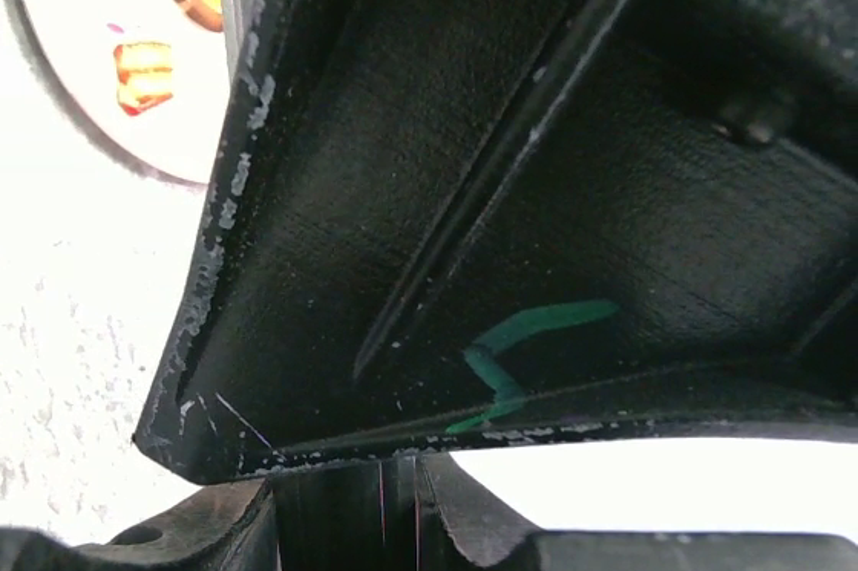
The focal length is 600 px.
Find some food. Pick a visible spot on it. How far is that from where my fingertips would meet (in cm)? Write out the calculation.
Where the fingertips would meet: pixel (357, 423), depth ~ 14.9 cm
Food: pixel (144, 61), depth ~ 33.5 cm
Ahead = object depth - fingertip depth = 33.5 - 14.9 = 18.6 cm
Right of the fingertips ~ -12.6 cm
Down from the fingertips ~ -17.9 cm
Straight-line distance = sqrt(ahead**2 + right**2 + down**2) = sqrt(18.6**2 + (-12.6)**2 + (-17.9)**2) = 28.7 cm
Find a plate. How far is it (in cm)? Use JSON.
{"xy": [80, 22], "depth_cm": 30.8}
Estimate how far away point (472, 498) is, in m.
0.090
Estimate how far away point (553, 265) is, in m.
0.059
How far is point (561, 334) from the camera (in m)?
0.063
